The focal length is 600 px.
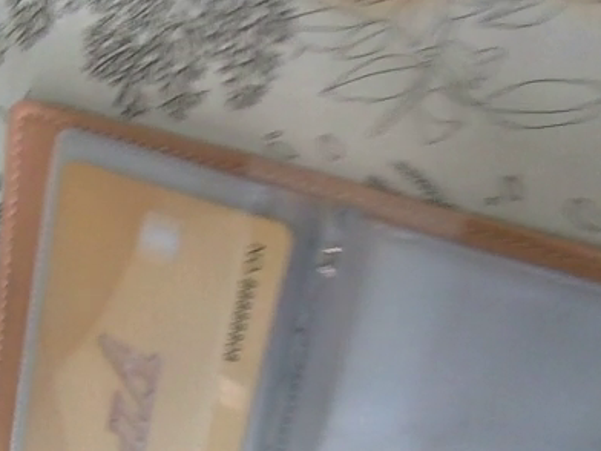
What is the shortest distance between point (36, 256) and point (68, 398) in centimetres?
3.3

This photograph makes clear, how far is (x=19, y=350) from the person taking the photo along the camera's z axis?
0.453ft

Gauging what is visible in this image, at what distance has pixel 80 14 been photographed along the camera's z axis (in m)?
0.14

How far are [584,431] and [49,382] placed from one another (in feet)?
0.37

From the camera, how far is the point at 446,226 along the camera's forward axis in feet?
0.37

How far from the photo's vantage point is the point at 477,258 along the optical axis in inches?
4.42

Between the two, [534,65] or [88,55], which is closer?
[534,65]

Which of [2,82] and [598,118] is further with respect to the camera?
[2,82]

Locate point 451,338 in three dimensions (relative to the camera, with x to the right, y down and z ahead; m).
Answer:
(0.029, 0.022, 0.114)

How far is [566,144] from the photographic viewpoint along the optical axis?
0.349 feet

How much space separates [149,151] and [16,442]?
0.260 feet

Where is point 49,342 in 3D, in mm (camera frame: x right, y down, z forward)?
(-57, 27, 132)

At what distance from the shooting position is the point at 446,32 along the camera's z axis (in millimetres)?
111

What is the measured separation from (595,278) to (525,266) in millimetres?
12

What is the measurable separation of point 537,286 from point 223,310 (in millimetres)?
59

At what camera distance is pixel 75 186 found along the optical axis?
5.08 inches

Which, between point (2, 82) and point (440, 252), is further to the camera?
point (2, 82)

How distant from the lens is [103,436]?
5.09 inches

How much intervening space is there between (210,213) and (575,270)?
0.07 meters

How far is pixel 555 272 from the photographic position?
4.26 inches

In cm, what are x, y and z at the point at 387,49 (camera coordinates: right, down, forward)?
(1.6, -3.3, 11.5)
